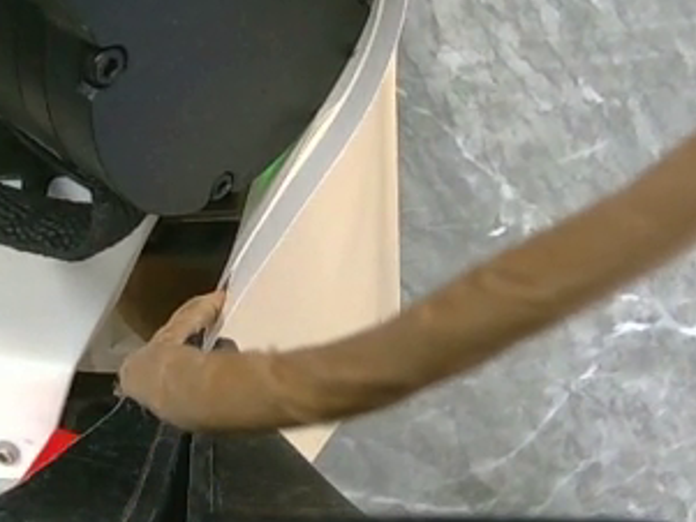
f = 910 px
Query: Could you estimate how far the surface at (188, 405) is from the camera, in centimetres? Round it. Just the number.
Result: 11
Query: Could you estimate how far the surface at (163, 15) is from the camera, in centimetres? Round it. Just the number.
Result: 10
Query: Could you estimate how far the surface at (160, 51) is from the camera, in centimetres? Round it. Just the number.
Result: 10
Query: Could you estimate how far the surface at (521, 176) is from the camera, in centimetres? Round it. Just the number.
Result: 47
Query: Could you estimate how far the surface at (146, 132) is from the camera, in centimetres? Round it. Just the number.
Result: 11
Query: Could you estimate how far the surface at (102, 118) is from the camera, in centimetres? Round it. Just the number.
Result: 10
